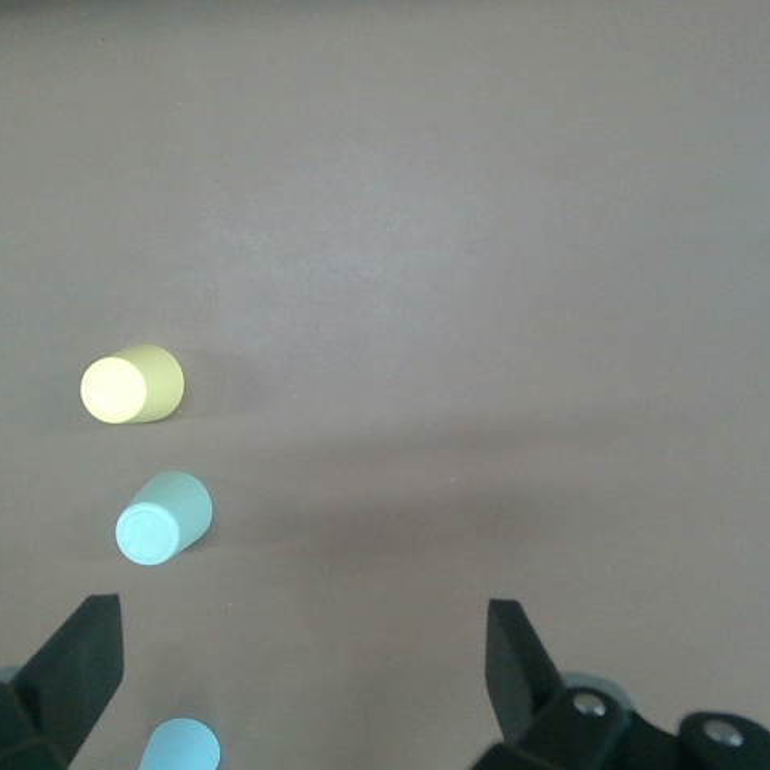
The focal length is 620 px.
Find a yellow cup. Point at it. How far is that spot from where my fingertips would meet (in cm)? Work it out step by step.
Where the fingertips would meet: pixel (311, 613), depth ~ 16.4 cm
Yellow cup: pixel (132, 385), depth ~ 52.5 cm
Ahead = object depth - fingertip depth = 52.5 - 16.4 = 36.1 cm
Right of the fingertips ~ -17.5 cm
Down from the fingertips ~ -6.1 cm
Distance = sqrt(ahead**2 + right**2 + down**2) = sqrt(36.1**2 + (-17.5)**2 + (-6.1)**2) = 40.6 cm
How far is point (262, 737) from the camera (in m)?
0.63
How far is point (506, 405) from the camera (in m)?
0.60
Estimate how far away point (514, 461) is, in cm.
60.3
